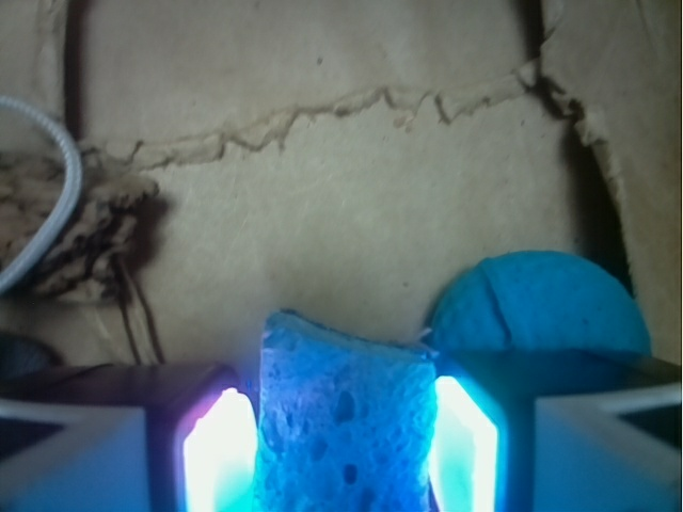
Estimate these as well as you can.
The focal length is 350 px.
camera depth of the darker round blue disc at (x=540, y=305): 67 mm
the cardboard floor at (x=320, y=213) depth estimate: 73 mm
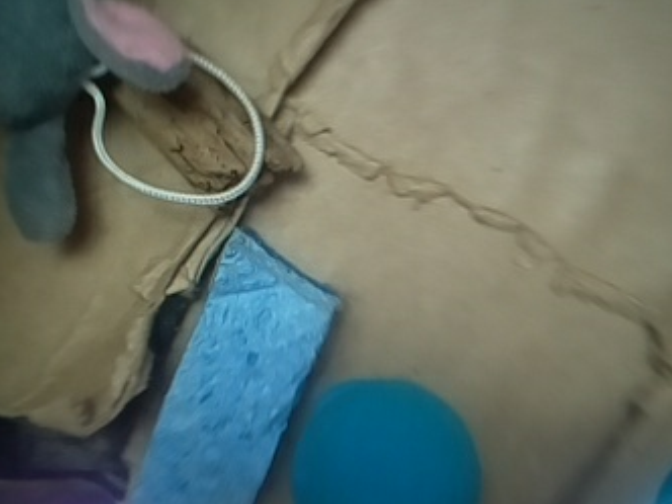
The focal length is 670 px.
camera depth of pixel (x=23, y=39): 126 mm
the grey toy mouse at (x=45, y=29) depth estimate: 126 mm
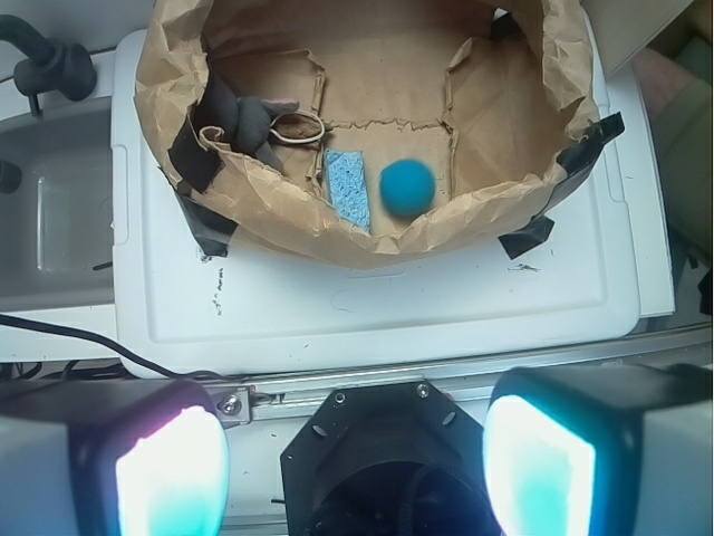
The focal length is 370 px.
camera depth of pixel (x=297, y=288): 284 mm
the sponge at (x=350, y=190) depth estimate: 266 mm
